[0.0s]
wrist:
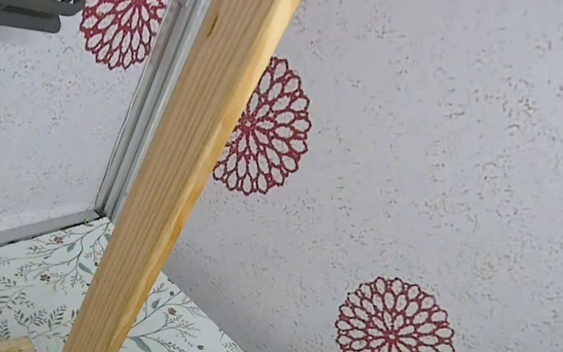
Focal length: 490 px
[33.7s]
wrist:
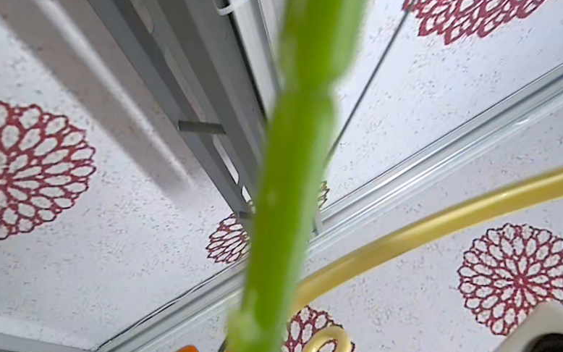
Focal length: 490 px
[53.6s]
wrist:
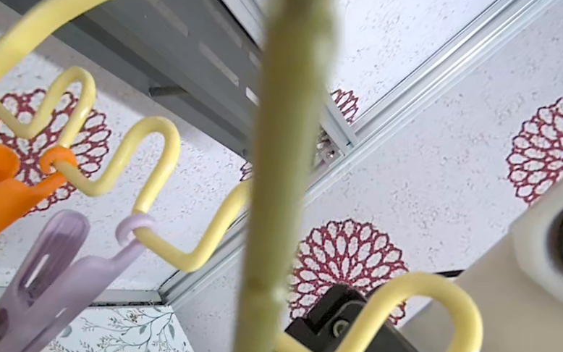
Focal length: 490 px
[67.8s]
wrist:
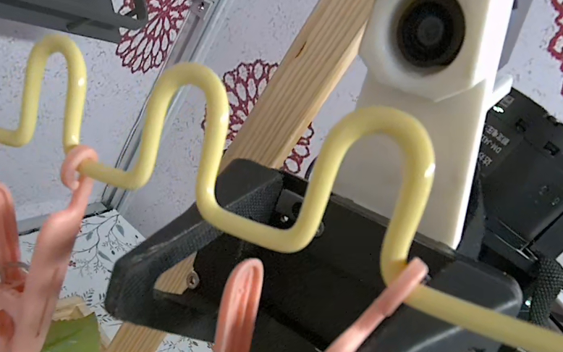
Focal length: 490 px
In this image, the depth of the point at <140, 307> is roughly 0.15 meters.
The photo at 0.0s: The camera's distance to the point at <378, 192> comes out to 0.71 meters.
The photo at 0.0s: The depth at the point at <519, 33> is 0.63 meters.
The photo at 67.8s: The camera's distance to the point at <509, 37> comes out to 0.16 meters.
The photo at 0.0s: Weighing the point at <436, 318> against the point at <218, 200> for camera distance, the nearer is the point at <436, 318>.
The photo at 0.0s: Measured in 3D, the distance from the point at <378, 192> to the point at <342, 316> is 0.19 meters.
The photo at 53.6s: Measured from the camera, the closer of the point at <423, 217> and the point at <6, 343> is the point at <6, 343>.
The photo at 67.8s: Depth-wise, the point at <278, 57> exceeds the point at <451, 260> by 0.69 meters.
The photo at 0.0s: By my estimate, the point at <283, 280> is 0.79 meters from the camera.
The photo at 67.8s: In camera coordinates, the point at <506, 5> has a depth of 0.15 meters.
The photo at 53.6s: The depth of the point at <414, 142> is 0.81 meters.
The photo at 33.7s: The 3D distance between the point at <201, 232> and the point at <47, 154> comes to 0.28 meters.
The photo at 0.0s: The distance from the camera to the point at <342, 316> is 0.75 meters.
